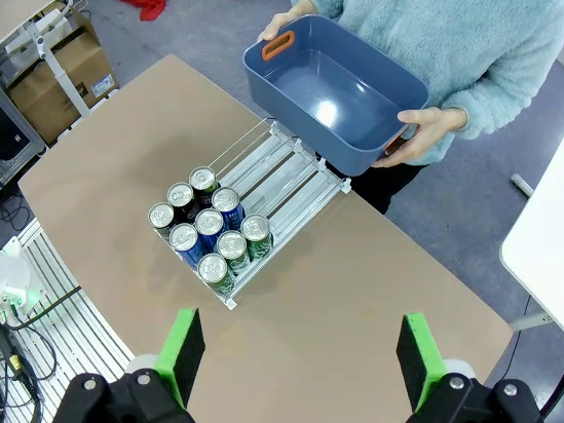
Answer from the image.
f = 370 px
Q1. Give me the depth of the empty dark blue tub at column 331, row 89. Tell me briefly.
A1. 678 millimeters or so.

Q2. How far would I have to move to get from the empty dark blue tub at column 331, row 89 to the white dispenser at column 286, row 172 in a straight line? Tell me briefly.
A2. Somewhere around 236 millimeters.

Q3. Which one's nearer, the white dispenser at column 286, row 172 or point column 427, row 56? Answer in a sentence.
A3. It looks like point column 427, row 56 is nearer.

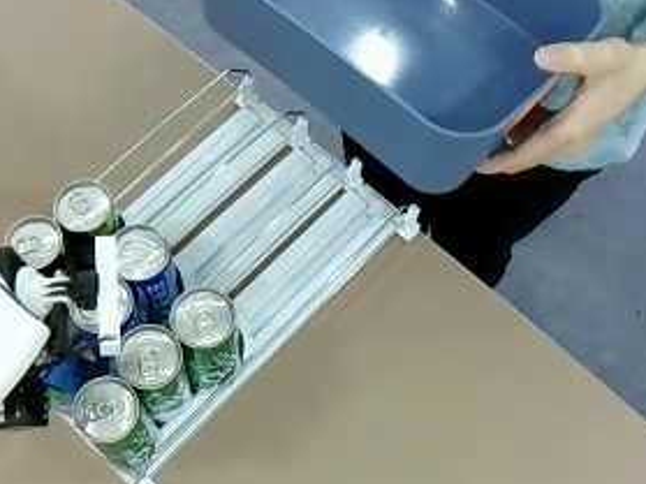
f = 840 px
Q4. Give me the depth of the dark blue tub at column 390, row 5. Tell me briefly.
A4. 701 millimeters or so.

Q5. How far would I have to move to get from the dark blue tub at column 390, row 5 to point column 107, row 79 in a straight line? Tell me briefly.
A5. Somewhere around 360 millimeters.

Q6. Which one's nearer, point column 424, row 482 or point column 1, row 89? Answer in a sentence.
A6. It looks like point column 424, row 482 is nearer.

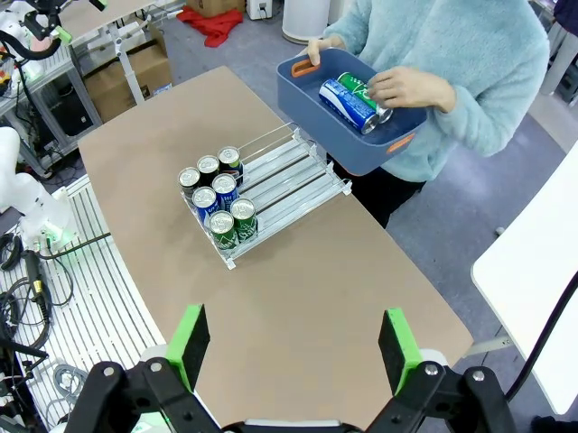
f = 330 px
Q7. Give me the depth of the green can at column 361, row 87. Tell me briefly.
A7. 666 millimeters or so.

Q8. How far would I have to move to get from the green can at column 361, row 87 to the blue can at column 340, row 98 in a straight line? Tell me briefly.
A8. Somewhere around 56 millimeters.

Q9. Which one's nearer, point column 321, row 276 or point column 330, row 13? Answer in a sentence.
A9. It looks like point column 321, row 276 is nearer.

